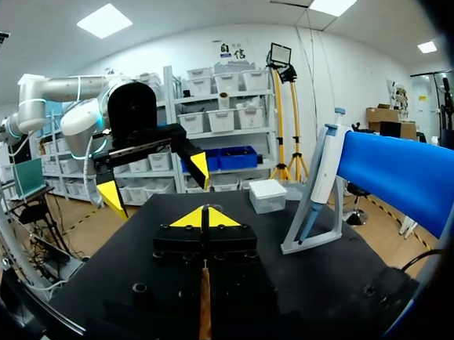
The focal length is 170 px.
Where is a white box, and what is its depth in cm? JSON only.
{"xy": [221, 117], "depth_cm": 169.2}
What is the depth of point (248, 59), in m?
2.098
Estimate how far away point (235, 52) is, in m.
2.105
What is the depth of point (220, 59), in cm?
215.0
